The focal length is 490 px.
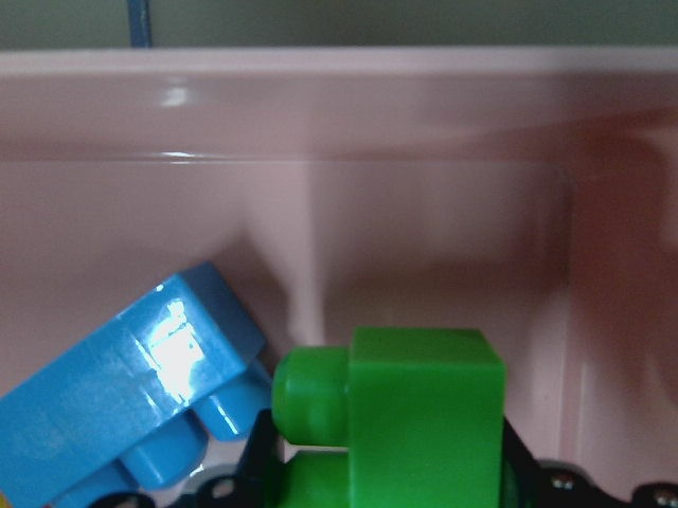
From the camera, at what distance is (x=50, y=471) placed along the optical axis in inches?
6.16

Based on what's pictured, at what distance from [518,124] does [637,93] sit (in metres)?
0.031

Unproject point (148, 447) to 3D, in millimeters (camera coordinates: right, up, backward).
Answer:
(-65, -65, -160)

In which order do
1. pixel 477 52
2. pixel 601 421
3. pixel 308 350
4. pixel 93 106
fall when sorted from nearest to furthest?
1. pixel 477 52
2. pixel 93 106
3. pixel 308 350
4. pixel 601 421

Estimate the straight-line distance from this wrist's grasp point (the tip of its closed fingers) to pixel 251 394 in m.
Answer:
0.043

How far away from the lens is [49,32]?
179mm

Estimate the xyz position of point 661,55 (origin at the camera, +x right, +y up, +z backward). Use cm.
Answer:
(5.3, 3.3, -8.2)

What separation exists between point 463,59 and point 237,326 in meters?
0.117

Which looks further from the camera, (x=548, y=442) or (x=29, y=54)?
(x=548, y=442)

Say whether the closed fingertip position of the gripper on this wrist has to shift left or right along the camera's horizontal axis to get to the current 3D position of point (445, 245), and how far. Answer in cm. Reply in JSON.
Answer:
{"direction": "right", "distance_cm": 2.6}

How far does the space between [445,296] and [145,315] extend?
0.104 metres

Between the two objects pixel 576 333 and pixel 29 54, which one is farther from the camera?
pixel 576 333

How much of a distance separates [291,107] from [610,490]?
155 millimetres

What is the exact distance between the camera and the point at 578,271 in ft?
0.582

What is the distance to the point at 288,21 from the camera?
176 mm

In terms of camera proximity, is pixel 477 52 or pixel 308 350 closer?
pixel 477 52

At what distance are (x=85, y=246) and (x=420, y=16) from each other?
15.1 centimetres

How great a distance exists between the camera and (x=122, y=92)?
9.6 centimetres

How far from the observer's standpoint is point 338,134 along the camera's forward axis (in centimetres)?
13.9

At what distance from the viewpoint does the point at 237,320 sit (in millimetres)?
171

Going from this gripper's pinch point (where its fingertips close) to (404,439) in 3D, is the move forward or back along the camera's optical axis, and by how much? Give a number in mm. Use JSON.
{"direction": "back", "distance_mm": 37}

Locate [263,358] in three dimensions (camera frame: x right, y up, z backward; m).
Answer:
(-0.032, -0.042, -0.190)

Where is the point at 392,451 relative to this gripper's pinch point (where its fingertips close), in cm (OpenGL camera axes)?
(0.1, 1.0, 3.7)

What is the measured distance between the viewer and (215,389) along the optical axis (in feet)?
0.502

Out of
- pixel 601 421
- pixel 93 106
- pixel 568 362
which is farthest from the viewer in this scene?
pixel 568 362

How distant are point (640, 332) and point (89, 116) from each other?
161 millimetres

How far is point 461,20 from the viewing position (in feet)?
0.569
